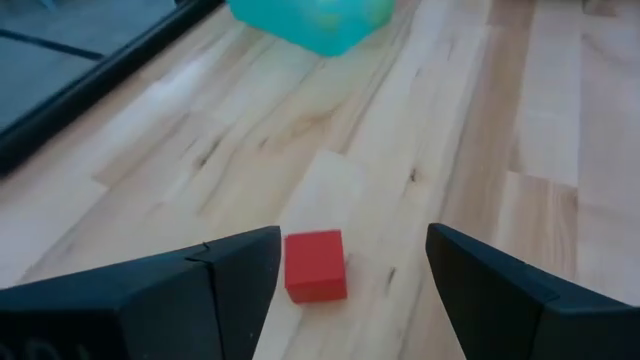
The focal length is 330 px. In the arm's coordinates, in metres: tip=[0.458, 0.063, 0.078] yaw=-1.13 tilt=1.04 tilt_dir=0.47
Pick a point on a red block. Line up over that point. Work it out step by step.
Red block: pixel (314, 260)
Where the gripper would land: (351, 317)
Offset right in the image ~ -0.018 m
Offset up in the image ~ 0.020 m
Image right, in the arm's axes = (cos(yaw), sin(yaw)) = (cos(-1.13), sin(-1.13)) = (0.427, -0.904)
Image up, in the arm's axes = (-sin(yaw), cos(yaw)) = (0.904, 0.427)
Move = offset right * image right + offset up * image up = -0.018 * (0.427, -0.904) + 0.020 * (0.904, 0.427) = (0.010, 0.025) m
New position = tip + move = (0.458, 0.063) + (0.010, 0.025) = (0.468, 0.088) m
Length of the move = sqrt(0.010**2 + 0.025**2) = 0.027 m
Already lined up (within 0.02 m)? 0.027 >= 0.02, so no
